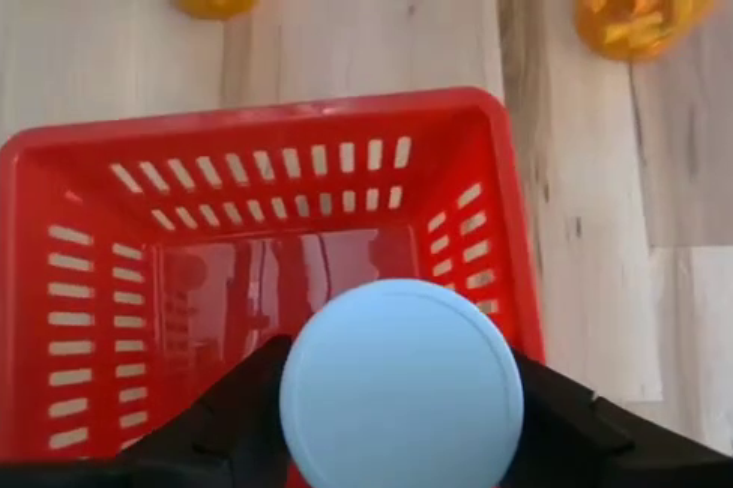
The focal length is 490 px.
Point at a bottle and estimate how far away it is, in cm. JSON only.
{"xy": [630, 29], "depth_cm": 16.0}
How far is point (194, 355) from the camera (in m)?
0.153
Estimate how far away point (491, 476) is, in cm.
6.9
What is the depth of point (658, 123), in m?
0.166
